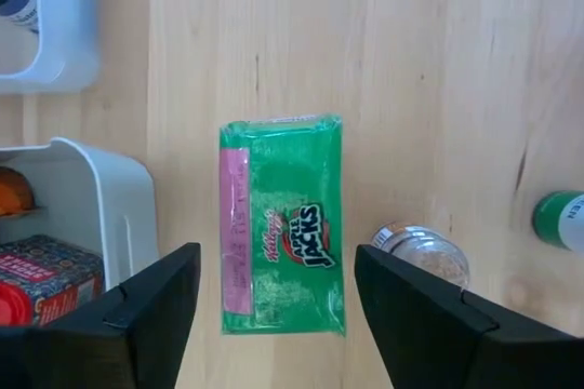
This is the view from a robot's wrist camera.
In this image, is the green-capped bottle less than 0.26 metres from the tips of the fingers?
yes
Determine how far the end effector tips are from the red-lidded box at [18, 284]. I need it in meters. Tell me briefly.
About 0.150 metres.
